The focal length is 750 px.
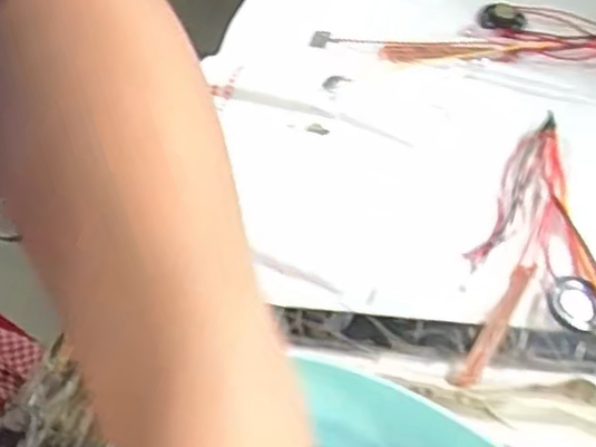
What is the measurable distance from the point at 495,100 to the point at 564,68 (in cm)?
5.9

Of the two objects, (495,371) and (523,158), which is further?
(523,158)

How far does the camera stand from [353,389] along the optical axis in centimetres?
24.9

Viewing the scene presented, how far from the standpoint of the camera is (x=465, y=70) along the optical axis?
1.426ft

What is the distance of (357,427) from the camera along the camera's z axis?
9.90 inches

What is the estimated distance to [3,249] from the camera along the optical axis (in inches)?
48.37

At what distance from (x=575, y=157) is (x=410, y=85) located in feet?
0.327

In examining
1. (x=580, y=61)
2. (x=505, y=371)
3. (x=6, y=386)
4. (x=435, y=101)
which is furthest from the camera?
(x=580, y=61)

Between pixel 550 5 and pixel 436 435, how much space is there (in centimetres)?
34.2

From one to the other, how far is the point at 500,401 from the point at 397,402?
0.077m

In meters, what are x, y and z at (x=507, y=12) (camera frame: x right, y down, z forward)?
(0.133, -0.134, 0.474)

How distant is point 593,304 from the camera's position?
0.345 metres

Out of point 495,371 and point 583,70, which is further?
point 583,70

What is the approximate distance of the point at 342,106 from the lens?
0.403 meters

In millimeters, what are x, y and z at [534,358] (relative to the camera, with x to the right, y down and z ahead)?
(105, 60, 329)

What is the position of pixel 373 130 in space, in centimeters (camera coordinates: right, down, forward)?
(4.0, -4.9, 39.8)

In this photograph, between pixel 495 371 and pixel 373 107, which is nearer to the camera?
pixel 495 371

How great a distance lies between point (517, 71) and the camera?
436 mm

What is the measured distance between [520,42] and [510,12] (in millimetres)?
32

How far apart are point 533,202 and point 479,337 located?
90mm

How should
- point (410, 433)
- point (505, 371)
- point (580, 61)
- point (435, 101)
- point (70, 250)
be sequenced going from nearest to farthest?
point (70, 250)
point (410, 433)
point (505, 371)
point (435, 101)
point (580, 61)

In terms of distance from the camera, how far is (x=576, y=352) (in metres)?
0.333

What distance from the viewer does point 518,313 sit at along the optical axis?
0.346m
